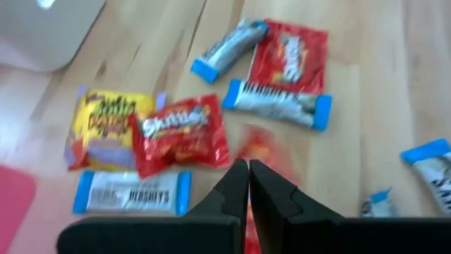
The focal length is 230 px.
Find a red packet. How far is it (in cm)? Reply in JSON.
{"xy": [290, 55], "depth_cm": 22.8}
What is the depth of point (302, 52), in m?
0.229
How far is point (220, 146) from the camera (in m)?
0.196
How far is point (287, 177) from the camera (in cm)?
19.1
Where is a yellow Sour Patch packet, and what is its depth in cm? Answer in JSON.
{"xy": [99, 148], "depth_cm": 18.4}
